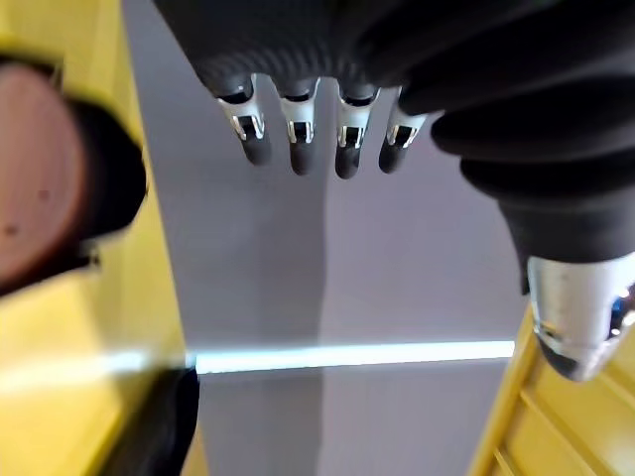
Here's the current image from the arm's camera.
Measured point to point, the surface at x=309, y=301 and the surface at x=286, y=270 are 106mm apart.
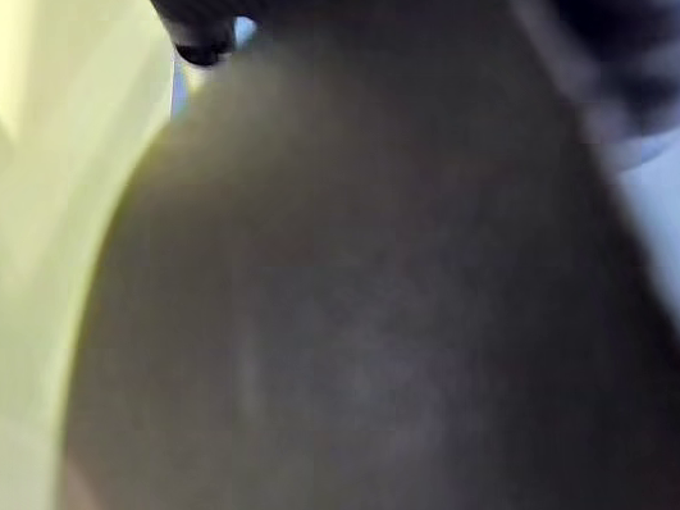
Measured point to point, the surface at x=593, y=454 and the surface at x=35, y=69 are 133mm apart.
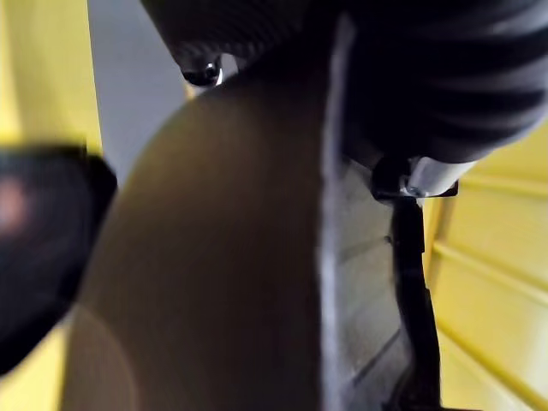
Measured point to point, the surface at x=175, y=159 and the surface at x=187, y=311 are 39mm apart.
